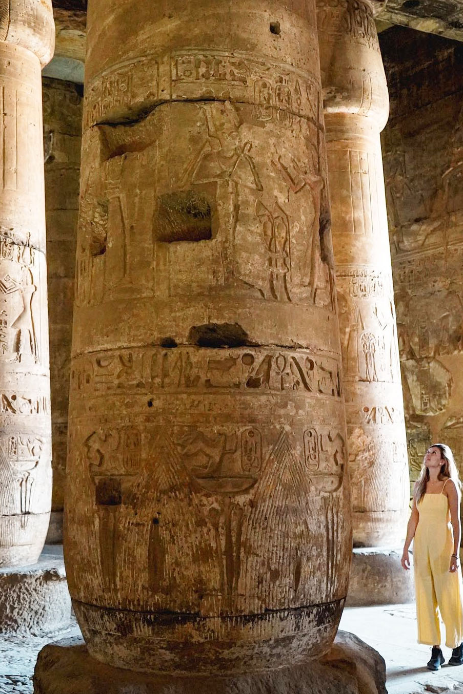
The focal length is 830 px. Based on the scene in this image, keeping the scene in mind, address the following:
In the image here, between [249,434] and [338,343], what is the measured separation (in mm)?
650

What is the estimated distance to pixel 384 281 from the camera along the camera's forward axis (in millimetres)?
7095

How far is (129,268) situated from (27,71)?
3532 millimetres

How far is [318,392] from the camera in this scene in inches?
124

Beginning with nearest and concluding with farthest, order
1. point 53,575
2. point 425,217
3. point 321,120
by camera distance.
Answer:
1. point 321,120
2. point 53,575
3. point 425,217

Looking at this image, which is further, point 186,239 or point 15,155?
point 15,155

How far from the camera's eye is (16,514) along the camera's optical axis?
5612 millimetres

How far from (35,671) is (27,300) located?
121 inches

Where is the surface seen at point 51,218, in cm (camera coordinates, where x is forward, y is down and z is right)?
(976, -152, -213)

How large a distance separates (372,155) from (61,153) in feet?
13.8

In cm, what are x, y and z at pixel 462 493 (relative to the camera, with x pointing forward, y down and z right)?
(919, 162, 256)

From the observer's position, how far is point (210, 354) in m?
3.00

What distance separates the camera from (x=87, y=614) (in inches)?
123

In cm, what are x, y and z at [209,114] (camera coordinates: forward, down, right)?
(313, -88, -8)

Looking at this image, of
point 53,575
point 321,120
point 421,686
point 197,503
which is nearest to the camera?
point 197,503

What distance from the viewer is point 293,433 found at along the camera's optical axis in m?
3.03

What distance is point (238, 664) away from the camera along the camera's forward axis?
115 inches

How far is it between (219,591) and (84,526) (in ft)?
1.93

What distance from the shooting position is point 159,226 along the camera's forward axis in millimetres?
3122

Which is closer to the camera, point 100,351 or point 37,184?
point 100,351

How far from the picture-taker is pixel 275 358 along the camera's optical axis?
3.06m

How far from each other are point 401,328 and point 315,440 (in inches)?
293
